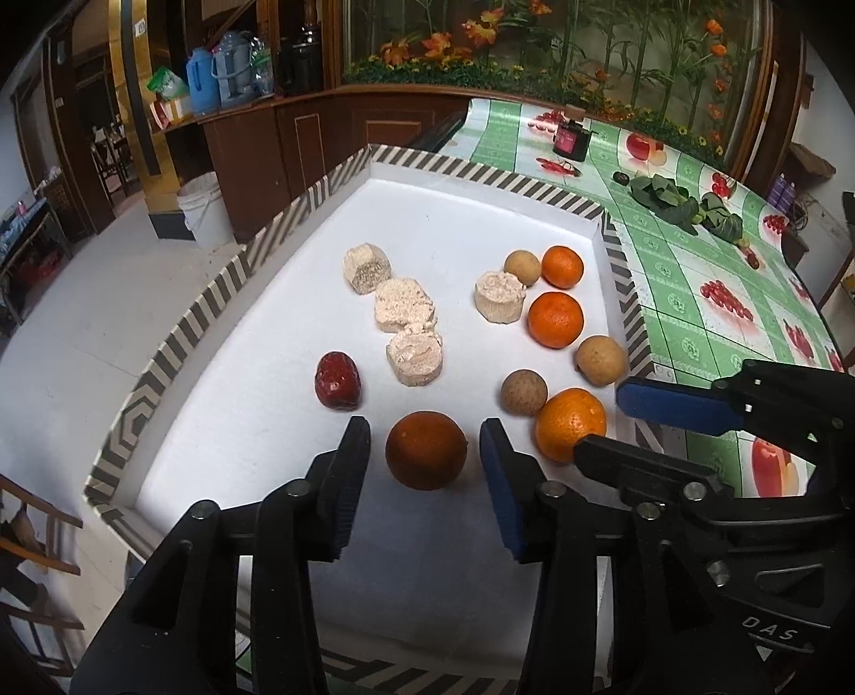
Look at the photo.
Tell me the width of the red fruit at (x=336, y=382) in the real world.
Answer: 2.0 cm
What is the distance between the camera and the red fruit at (x=336, y=382)?
Answer: 13.8 cm
How far is the white tray from where the picture was taken?
Answer: 10.6 cm
